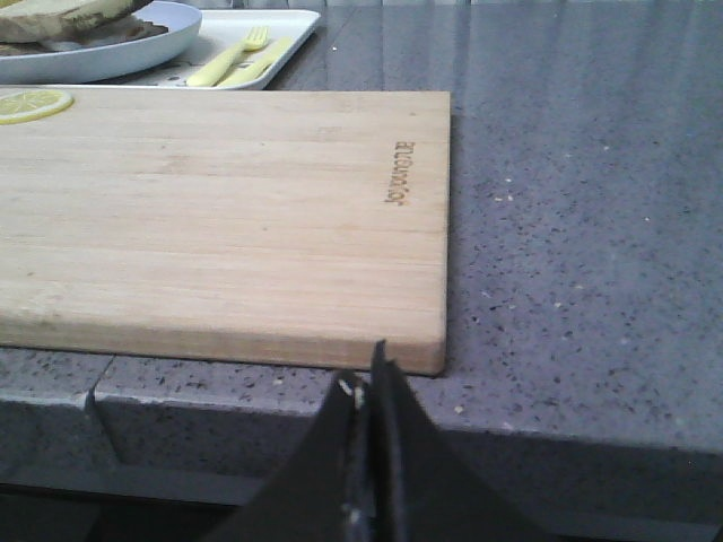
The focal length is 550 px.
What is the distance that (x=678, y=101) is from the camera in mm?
386

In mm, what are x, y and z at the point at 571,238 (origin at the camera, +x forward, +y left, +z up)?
(251, -96, 9)

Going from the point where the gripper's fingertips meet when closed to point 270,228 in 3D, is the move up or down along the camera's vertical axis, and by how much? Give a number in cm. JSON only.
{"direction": "up", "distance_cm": 4.4}

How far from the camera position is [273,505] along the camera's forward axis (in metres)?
0.069

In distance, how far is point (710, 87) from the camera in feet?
1.337

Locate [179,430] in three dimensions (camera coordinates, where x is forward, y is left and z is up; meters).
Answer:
(0.187, 0.060, -0.058)

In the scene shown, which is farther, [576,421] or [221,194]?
[221,194]

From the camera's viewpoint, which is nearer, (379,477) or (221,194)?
(379,477)

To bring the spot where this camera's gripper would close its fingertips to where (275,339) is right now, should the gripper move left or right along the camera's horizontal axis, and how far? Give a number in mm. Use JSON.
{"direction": "left", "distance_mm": 31}

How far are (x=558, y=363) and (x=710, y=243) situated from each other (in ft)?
0.362

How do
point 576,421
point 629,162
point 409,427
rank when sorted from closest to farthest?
point 409,427 → point 576,421 → point 629,162

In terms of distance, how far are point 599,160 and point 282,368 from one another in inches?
8.78

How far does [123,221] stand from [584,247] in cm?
20.3

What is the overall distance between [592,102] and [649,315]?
0.231 m

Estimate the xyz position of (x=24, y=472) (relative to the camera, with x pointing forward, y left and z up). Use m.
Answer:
(0.205, 0.122, -0.079)

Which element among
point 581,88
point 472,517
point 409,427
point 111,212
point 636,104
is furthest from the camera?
point 581,88

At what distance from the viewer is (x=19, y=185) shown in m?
0.280

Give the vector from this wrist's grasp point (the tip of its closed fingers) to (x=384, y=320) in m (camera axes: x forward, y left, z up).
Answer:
(0.071, -0.006, 0.011)

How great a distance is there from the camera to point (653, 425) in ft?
0.549

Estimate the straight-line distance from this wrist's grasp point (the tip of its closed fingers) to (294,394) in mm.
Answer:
71

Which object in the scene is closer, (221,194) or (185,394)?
(185,394)

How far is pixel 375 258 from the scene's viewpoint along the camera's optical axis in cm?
21.7

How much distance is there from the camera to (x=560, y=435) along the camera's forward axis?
6.53 inches

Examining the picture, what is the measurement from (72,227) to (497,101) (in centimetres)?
29.2

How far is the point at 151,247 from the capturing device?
0.229 metres

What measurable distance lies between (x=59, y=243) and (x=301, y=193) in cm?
10.5

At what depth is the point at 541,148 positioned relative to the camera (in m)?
0.332
